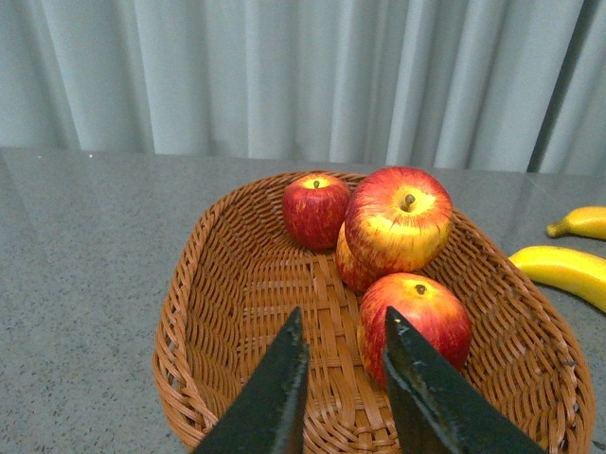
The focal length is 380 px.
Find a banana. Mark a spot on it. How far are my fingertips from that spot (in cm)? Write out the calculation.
Where the fingertips would meet: pixel (335, 311), depth ≈ 10.2 cm
Banana: pixel (575, 271), depth ≈ 34.1 cm
Forward = object depth − fingertip depth = 34.1 − 10.2 = 23.9 cm
Right of the fingertips ≈ 23.9 cm
Down from the fingertips ≈ 1.5 cm
Distance = √(forward² + right² + down²) = √(23.9² + 23.9² + 1.5²) = 33.8 cm
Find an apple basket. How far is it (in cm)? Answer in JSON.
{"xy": [240, 276], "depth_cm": 33.1}
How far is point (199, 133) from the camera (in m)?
0.66
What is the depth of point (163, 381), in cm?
17.9
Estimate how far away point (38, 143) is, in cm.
66.7
